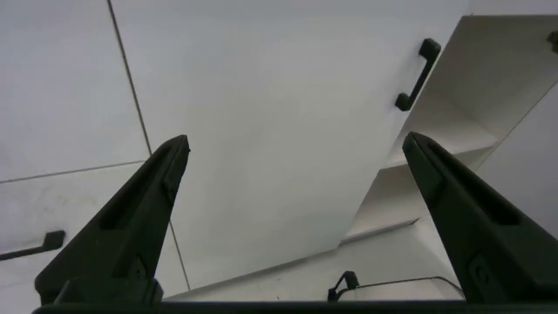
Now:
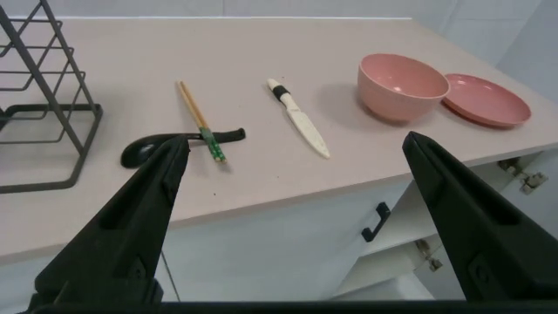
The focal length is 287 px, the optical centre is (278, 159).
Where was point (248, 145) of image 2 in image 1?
out of view
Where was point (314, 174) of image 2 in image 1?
out of view
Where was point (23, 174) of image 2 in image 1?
out of view
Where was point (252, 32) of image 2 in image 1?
out of view
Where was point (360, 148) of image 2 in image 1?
out of view
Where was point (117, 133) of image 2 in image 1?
out of view
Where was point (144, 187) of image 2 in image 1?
on the gripper
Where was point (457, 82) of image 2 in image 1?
out of view
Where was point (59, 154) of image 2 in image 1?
out of view
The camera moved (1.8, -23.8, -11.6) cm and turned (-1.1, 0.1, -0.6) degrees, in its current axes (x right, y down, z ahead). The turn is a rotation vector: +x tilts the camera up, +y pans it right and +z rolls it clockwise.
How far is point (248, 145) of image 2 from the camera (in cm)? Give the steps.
In image 1: out of view, so can't triangulate
Estimated depth: about 40.2 cm
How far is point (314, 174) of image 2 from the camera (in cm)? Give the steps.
In image 1: out of view, so can't triangulate
Estimated depth: about 37.6 cm
